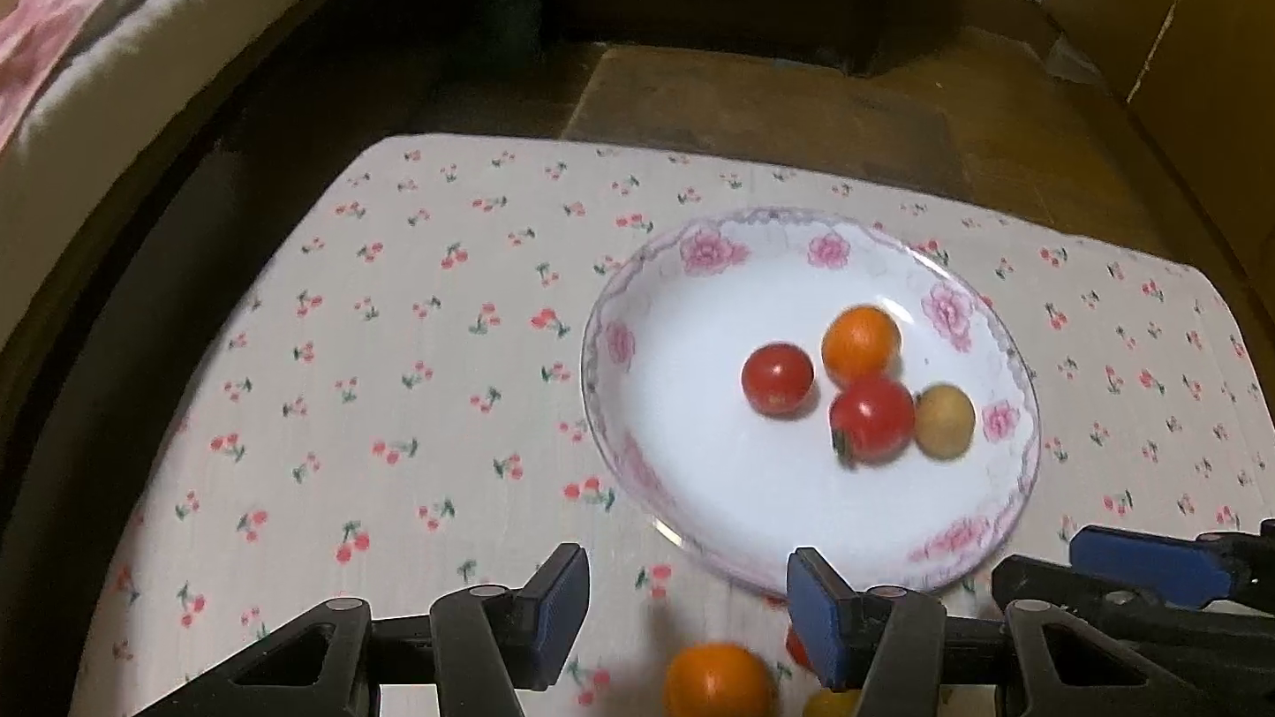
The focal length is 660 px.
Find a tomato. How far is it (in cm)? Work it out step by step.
Pixel: (780, 373)
Opposite edges: (777, 343), (777, 415)
Size in pixels = 415 - 343 = 72 px
Real size: about 2.8 cm
Distance = focal length * real size / size in pixels = 660 * 2.8 / 72 = 25.7 cm
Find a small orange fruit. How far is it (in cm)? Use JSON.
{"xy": [720, 696], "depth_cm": 18.5}
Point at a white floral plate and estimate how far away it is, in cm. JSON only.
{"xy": [735, 485], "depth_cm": 24.9}
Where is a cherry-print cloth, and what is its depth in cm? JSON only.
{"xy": [382, 433], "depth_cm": 25.0}
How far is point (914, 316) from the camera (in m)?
0.30
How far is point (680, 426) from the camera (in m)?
0.26
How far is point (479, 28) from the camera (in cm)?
70.1
